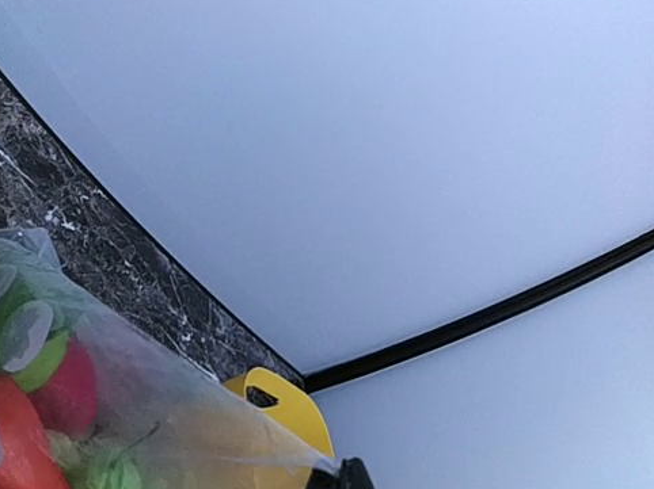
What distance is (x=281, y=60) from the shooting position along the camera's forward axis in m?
0.489

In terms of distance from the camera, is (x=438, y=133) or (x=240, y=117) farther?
(x=438, y=133)

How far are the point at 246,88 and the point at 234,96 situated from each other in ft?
0.056

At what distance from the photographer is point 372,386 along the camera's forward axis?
92.0cm

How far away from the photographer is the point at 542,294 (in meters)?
0.868

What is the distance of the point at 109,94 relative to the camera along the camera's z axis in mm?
474

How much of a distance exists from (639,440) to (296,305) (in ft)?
2.143

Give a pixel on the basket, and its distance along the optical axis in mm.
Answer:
(277, 402), 565 mm

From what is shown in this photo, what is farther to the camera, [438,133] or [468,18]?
[438,133]

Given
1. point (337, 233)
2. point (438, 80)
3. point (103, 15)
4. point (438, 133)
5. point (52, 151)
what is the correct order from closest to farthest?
point (103, 15) → point (52, 151) → point (438, 80) → point (438, 133) → point (337, 233)

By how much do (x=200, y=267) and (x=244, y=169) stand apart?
0.189 m

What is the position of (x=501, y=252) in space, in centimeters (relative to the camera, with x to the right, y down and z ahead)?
(30.8, 1.5, 78.5)

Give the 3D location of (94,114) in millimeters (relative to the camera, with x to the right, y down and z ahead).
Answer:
(-275, -152, 488)

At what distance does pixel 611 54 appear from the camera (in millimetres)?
530

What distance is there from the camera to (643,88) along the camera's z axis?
57.6 centimetres

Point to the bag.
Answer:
(111,444)

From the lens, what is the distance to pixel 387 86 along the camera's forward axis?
53.1 cm

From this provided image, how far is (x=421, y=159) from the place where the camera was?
61.5 cm

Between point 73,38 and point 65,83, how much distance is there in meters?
0.056
